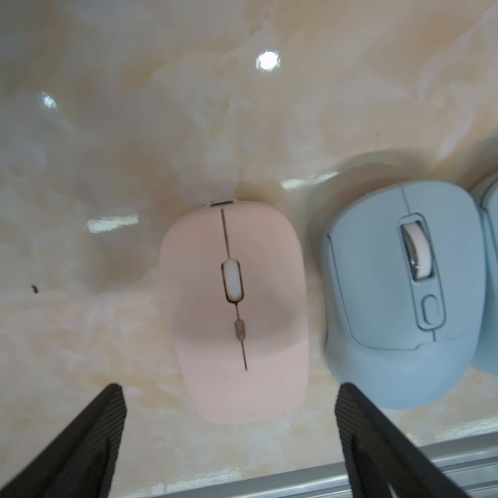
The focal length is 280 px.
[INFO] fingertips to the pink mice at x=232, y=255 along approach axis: 0.027 m
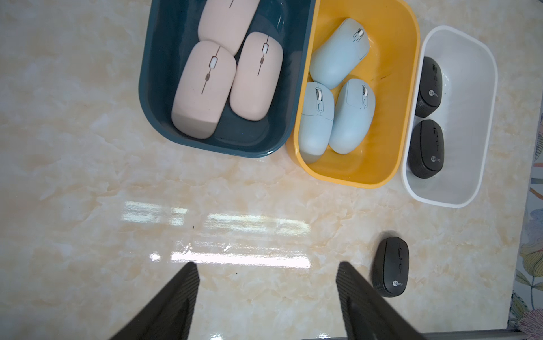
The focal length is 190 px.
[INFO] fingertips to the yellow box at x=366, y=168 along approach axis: 0.207 m
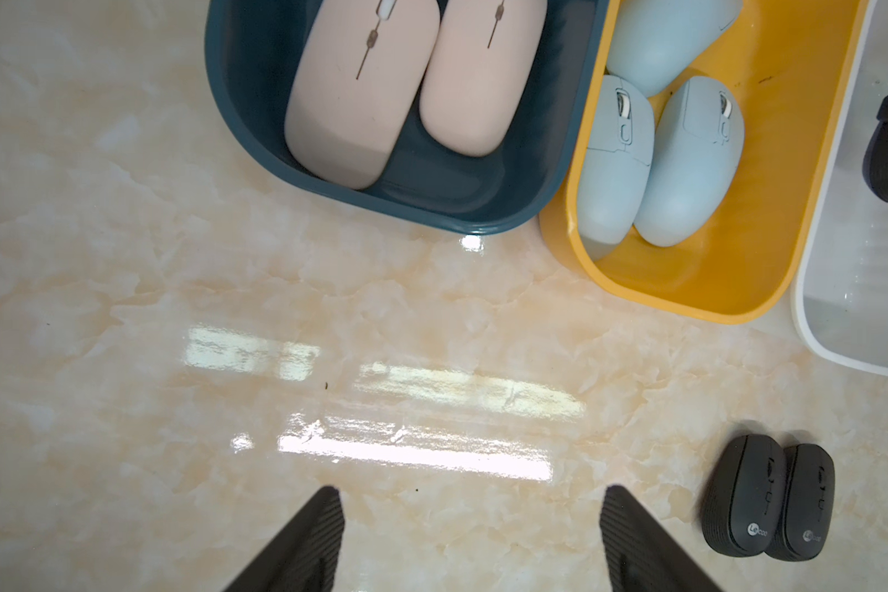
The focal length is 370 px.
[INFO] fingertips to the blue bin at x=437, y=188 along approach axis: 0.178 m
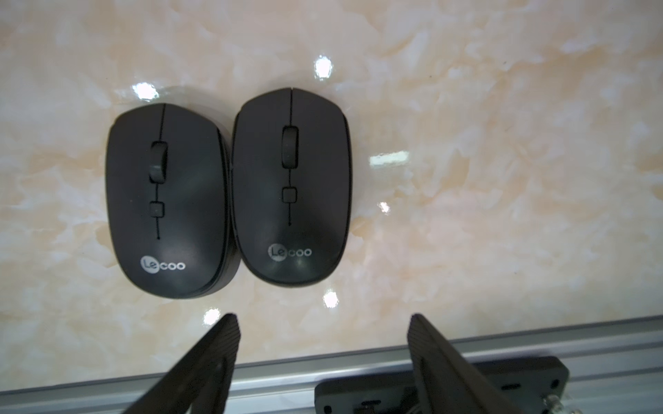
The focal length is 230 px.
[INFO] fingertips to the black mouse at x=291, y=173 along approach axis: 0.034 m
